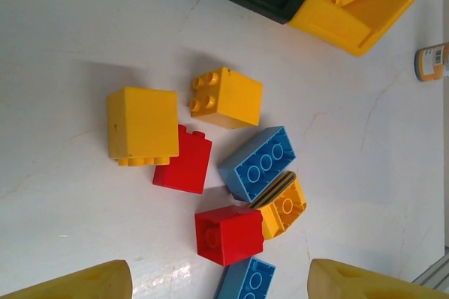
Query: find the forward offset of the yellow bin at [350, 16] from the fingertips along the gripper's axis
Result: Close to 22.8 cm.
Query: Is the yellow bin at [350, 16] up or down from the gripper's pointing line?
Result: Shift up.
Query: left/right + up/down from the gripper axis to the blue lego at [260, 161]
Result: It's 3.3 cm right and 2.4 cm down in the gripper's frame.
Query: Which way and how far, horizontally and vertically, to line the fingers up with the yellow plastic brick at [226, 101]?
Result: Adjust 0.5 cm right and 2.5 cm up.
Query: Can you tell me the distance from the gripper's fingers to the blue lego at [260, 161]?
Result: roughly 14.4 cm
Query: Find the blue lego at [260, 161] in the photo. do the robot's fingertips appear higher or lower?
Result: The robot's fingertips are lower in the photo.
